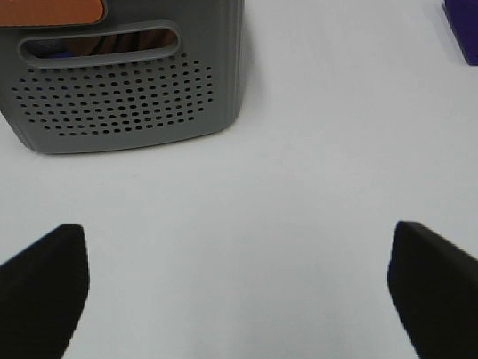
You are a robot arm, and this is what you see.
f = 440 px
gripper advance to level with the orange handle at (x=28, y=7): 209 mm.
end effector aim correction toward the orange handle at (x=28, y=7): Left: 138 mm, up: 49 mm.
